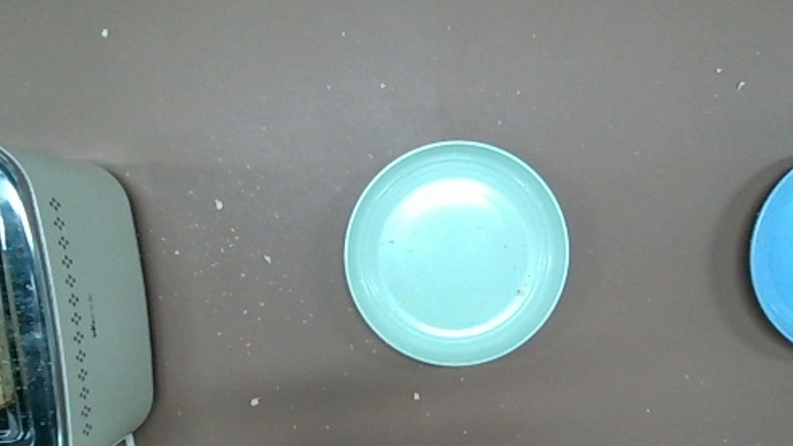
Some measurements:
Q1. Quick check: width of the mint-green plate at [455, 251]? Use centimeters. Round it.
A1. 20 cm.

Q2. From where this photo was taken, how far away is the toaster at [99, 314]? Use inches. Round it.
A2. 18 in.

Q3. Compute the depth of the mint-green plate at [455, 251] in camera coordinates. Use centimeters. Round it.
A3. 57 cm.

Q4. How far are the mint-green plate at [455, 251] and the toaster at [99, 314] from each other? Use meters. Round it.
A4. 0.30 m.

